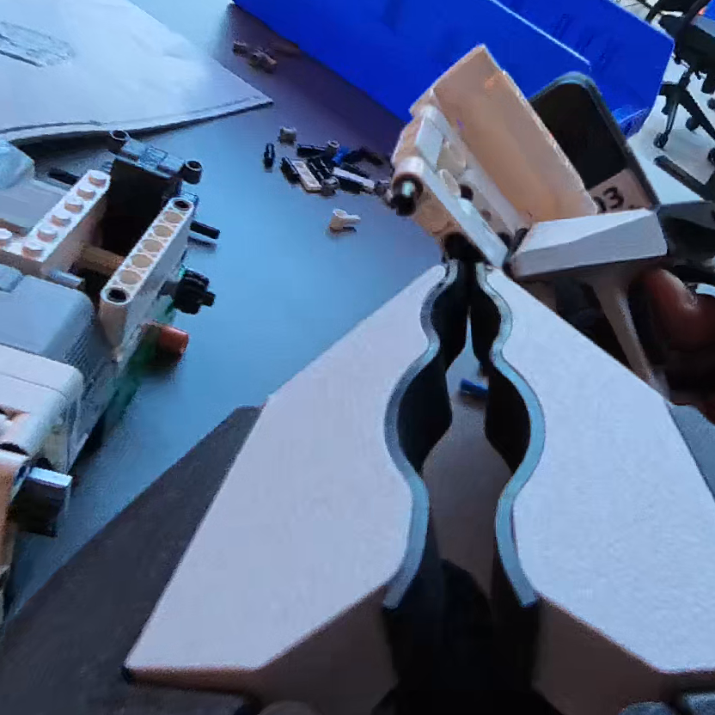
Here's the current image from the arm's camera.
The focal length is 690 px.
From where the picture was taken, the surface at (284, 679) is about 0.07 meters away.
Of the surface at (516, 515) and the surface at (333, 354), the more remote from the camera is the surface at (333, 354).
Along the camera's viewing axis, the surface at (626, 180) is 0.28 meters out.
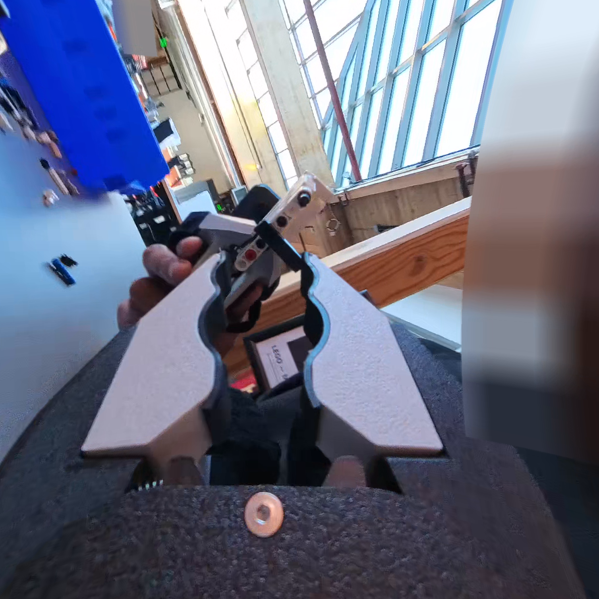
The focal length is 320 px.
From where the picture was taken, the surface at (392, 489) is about 0.06 meters away.
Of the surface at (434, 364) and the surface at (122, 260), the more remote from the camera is the surface at (122, 260).
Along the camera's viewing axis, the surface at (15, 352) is 0.15 meters out.
